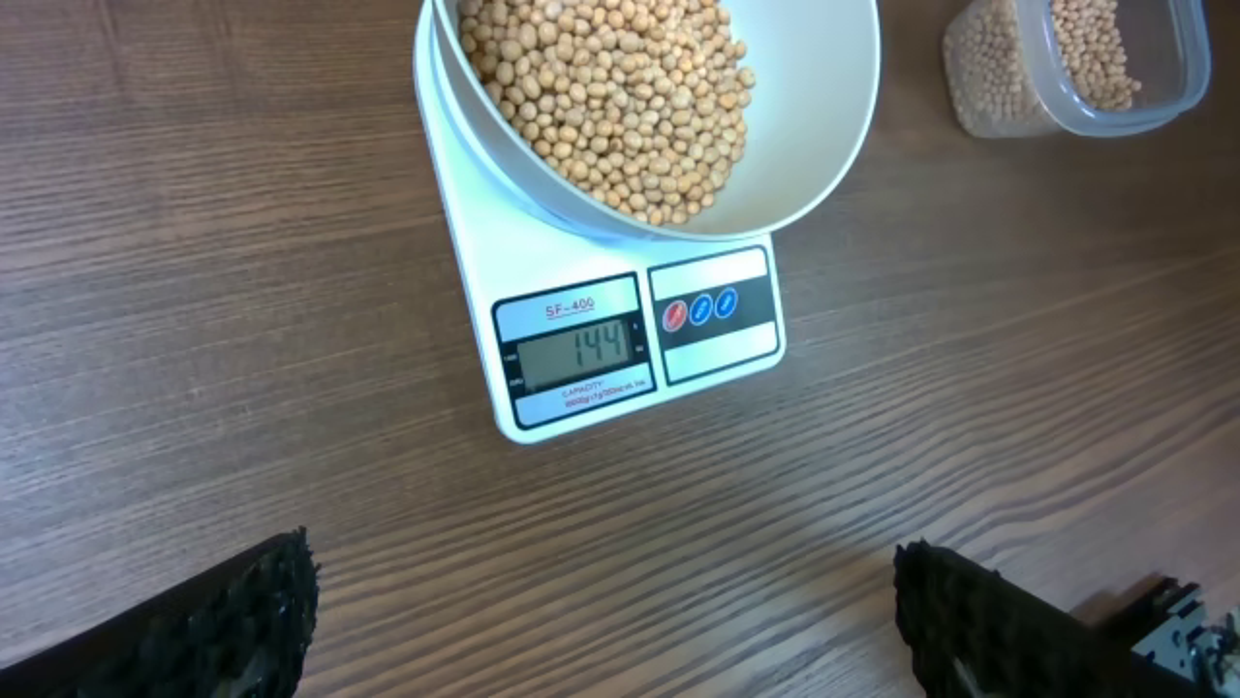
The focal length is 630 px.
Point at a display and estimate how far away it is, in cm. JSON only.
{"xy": [562, 357], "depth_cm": 26.9}
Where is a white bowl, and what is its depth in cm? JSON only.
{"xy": [810, 37], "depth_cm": 25.8}
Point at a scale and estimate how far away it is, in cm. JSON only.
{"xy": [622, 320], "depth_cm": 27.9}
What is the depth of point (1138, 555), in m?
0.457
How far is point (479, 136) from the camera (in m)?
0.204
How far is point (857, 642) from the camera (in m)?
0.348
